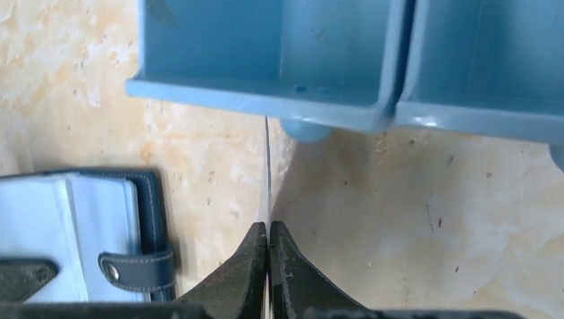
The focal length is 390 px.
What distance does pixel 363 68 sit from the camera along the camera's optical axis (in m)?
0.141

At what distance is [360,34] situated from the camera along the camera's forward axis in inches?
5.55

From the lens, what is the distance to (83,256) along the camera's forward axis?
0.817 feet

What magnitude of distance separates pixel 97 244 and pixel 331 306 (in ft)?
0.677

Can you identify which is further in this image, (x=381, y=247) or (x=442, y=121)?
(x=381, y=247)

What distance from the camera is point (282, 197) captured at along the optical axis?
7.02 inches

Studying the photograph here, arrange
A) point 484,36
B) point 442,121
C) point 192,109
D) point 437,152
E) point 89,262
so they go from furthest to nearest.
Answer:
point 89,262
point 192,109
point 437,152
point 484,36
point 442,121

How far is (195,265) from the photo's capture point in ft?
0.702

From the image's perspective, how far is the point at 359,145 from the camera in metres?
0.156

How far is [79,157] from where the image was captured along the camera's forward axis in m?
0.255

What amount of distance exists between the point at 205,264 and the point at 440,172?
0.434 feet

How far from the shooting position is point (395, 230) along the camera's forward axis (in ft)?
0.502

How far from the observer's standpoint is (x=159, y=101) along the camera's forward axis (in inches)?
8.26

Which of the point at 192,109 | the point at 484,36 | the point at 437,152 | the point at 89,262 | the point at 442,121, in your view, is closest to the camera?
the point at 442,121

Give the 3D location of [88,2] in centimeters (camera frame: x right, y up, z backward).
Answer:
(-11.3, 9.2, -22.7)

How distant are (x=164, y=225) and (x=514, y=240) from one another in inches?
6.85

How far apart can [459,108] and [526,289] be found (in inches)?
3.93

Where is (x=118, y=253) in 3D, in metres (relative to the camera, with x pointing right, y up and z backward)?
(-0.095, -0.055, -0.222)

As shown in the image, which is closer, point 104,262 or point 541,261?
point 541,261

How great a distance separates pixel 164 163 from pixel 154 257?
5.1 cm

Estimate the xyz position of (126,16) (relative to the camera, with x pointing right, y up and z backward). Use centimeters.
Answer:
(-8.5, 7.8, -21.3)

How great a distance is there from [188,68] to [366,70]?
6.3 cm
